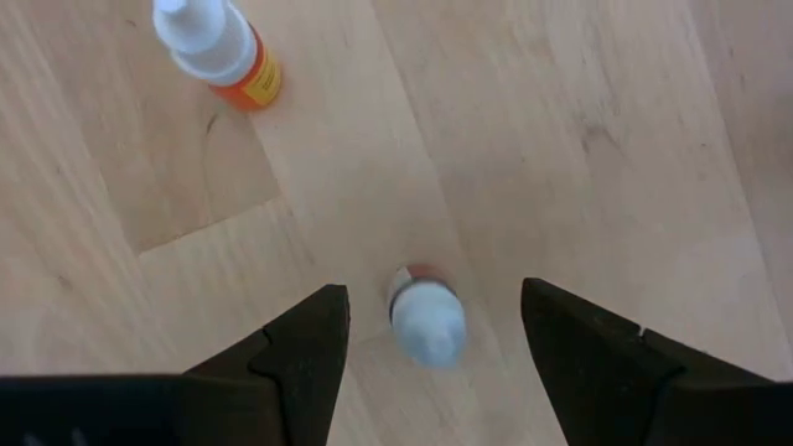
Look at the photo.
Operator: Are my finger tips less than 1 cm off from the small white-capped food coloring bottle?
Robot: No.
